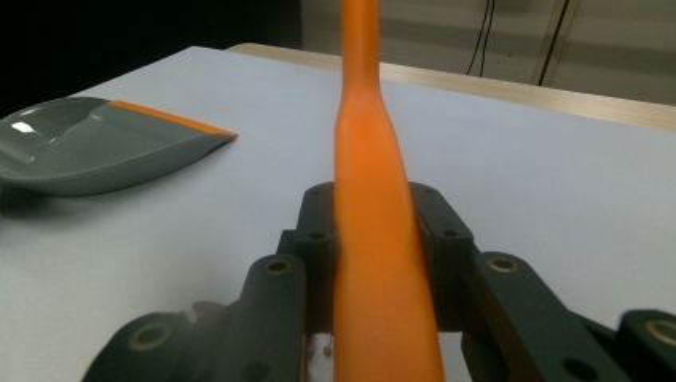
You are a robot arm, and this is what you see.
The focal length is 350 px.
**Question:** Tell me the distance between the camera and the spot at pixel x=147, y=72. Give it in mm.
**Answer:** 452

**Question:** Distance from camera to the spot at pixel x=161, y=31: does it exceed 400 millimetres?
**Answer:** Yes

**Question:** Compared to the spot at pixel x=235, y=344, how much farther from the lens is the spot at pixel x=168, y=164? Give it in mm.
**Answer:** 214

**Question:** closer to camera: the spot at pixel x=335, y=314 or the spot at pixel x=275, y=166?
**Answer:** spot at pixel x=335, y=314

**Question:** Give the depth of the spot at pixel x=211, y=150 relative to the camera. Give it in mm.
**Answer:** 294

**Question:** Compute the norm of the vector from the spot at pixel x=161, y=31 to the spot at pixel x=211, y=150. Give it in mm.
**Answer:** 714

